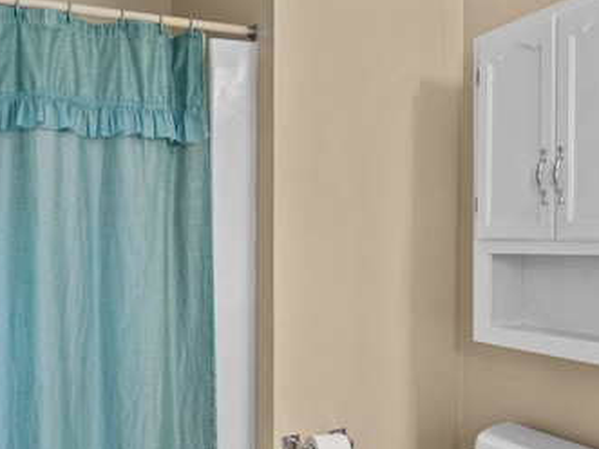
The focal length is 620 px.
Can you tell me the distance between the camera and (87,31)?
1544 mm

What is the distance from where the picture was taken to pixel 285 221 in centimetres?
164

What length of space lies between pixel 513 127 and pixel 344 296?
600 mm

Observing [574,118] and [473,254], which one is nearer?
[574,118]

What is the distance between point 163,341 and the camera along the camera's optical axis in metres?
1.62

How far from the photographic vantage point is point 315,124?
66.6 inches

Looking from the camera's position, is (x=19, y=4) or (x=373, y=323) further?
(x=373, y=323)

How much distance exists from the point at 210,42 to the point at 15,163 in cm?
61

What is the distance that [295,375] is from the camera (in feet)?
5.40

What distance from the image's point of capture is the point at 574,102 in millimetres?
1387

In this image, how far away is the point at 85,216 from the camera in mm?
1535

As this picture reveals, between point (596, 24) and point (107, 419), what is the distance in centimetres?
144

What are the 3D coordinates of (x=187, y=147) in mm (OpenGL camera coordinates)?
(-306, 208, -1660)

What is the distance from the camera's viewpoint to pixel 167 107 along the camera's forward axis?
1.61 meters

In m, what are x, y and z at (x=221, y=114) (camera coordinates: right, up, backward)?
(-0.22, 0.30, -1.69)

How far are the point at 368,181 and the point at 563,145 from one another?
20.5 inches

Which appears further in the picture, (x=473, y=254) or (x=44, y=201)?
(x=473, y=254)

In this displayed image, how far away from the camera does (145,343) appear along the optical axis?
5.18ft

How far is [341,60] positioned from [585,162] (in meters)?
0.68

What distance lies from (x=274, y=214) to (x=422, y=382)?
68cm

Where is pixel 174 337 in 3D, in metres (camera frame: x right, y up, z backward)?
(-0.34, -0.30, -1.64)
